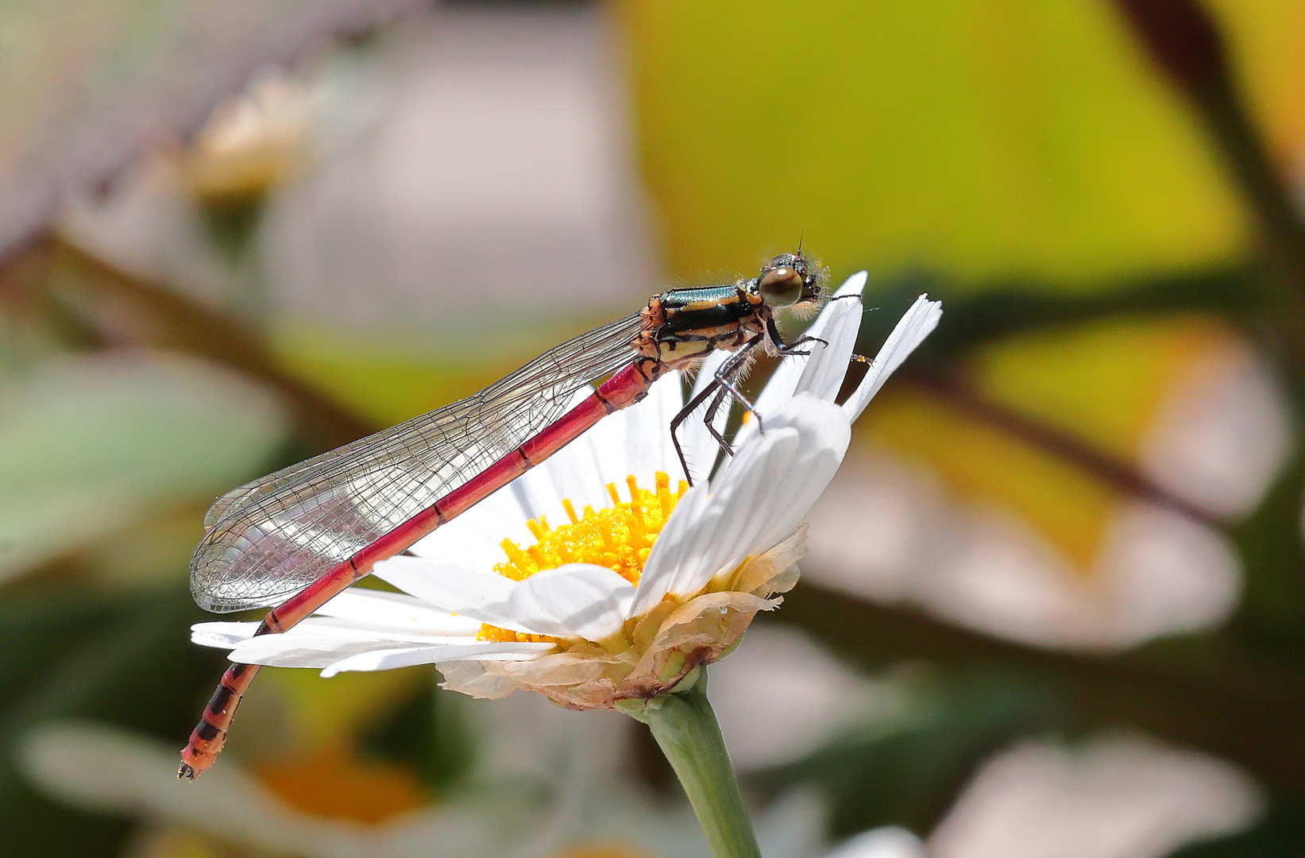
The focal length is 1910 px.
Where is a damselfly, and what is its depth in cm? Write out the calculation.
Location: (465, 461)
Endpoints: (198, 602), (809, 263)
Size in pixels = sqrt((809 - 198)^2 + (602 - 263)^2) = 699 px
True size ≈ 2.9 cm
Depth = focal length * true size / size in pixels = 1910 * 2.9 / 699 = 7.9 cm
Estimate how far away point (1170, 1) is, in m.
0.087
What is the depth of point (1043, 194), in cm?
11.2
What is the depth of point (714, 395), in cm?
7.4
